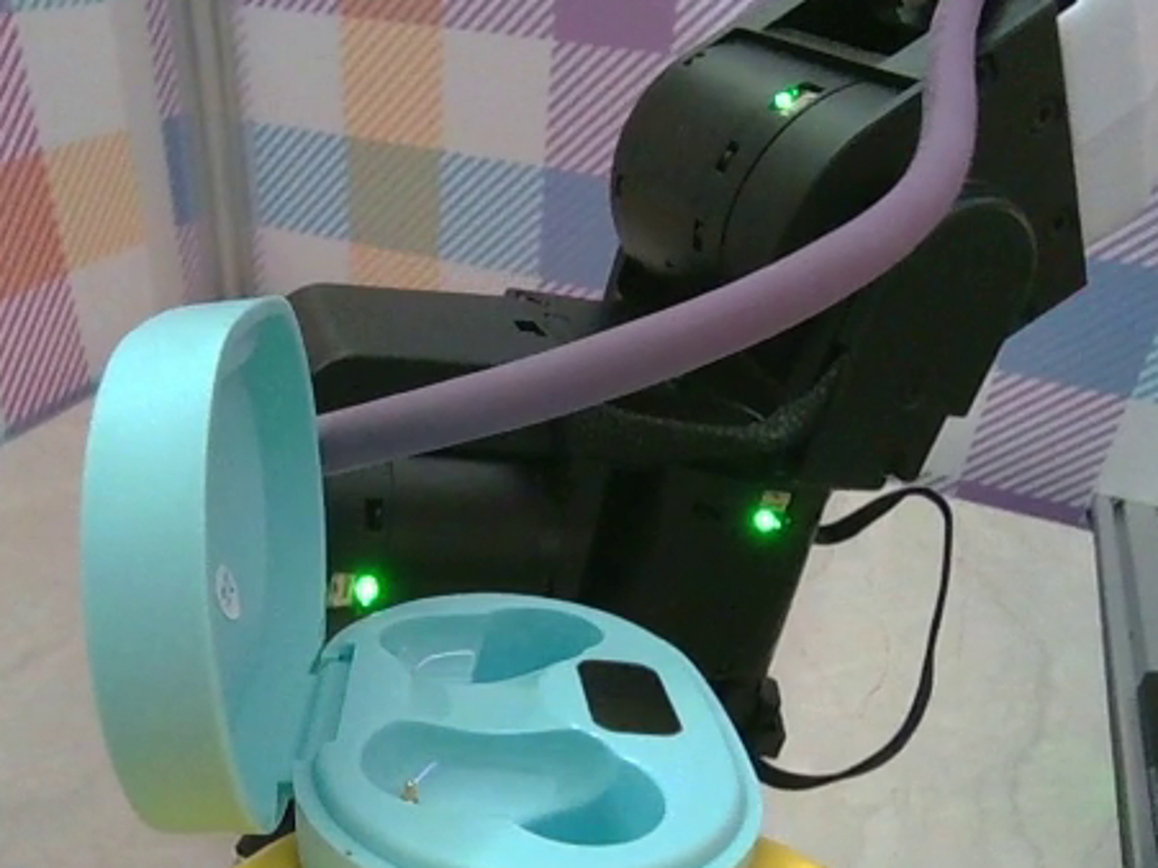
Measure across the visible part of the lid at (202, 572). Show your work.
True size ≈ 4.1 cm
Opposite edges: (202, 304), (202, 830)
Apparent size = 830 - 304 = 526 px
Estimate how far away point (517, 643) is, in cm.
11.3
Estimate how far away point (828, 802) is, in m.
0.462
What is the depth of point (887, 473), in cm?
19.0
